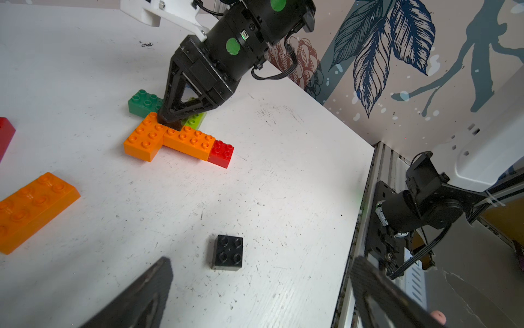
If I'm looking through this camera, how far away is the red brick? Round it. Say it as you would aloud.

Twenty-seven centimetres.

I need the width of the red brick. Round it. Say it as you would aloud.

Three centimetres.

